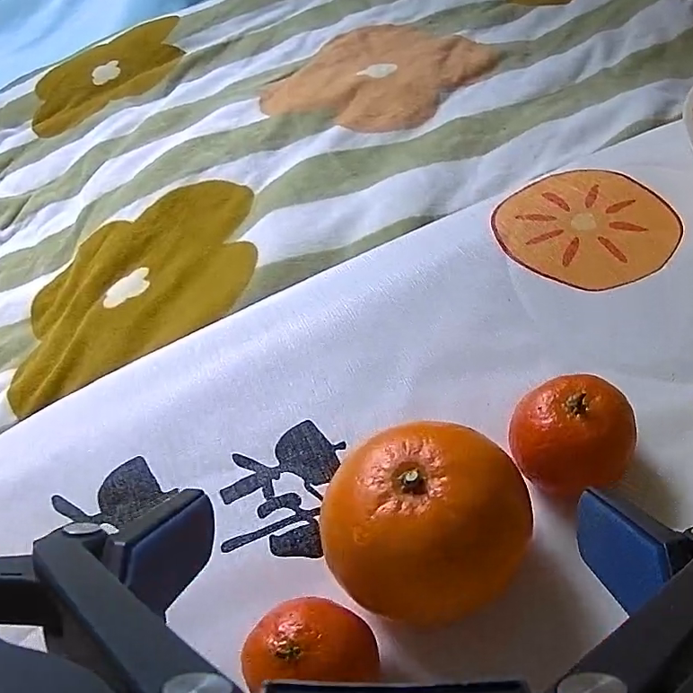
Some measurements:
[request] Any idea how wide the large orange at pixel column 424, row 519 is, in centimetres?
[reply] 5.7 cm
[request] Find the depth of the large orange at pixel column 424, row 519. (Unit: centimetres)
[reply] 16.6 cm
